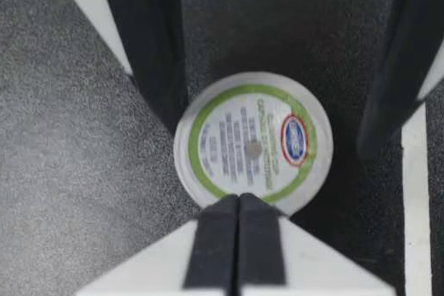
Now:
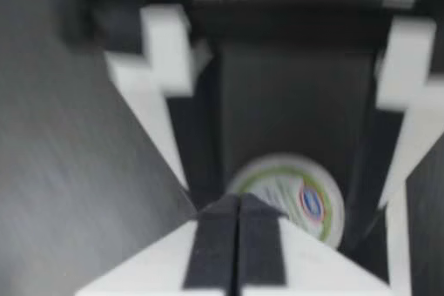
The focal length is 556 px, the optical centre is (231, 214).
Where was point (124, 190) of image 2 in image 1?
[74, 116]
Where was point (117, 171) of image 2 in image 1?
[66, 93]
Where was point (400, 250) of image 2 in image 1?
[418, 184]
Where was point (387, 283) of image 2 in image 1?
[401, 225]
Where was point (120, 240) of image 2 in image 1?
[72, 179]
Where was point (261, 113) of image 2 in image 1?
[243, 14]
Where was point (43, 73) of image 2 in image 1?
out of view
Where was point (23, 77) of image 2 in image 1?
out of view
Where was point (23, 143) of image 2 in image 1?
out of view
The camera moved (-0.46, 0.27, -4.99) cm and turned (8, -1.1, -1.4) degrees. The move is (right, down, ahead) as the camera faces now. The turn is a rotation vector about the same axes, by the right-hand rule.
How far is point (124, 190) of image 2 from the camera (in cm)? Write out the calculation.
In image 1: (74, 116)
Lens distortion: small
Corrected for the turn = (74, 116) rotated by (-8, 1.1, 1.4) degrees = (89, 191)
Disparity in x = 89 - 124 = -35 px
Pixels from centre = 89 - 231 = -142 px
Depth = (focal length * move right - pixels from centre * move ahead) / disparity = (556 * (-0.46) - (-142) * (-4.99)) / (-35) = (-255.76 - 708.58) / (-35) = -964.34 / (-35) = 27.6 cm
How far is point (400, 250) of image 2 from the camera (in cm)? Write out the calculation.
In image 1: (418, 184)
Lens distortion: small
Corrected for the turn = (418, 184) rotated by (-8, 1.1, 1.4) degrees = (430, 267)
Disparity in x = 430 - 400 = 30 px
Pixels from centre = 430 - 231 = 199 px
Depth = (focal length * move right - pixels from centre * move ahead) / disparity = (556 * (-0.46) - 199 * (-4.99)) / 30 = (-255.76 - (-993.01)) / 30 = 737.25 / 30 = 24.6 cm
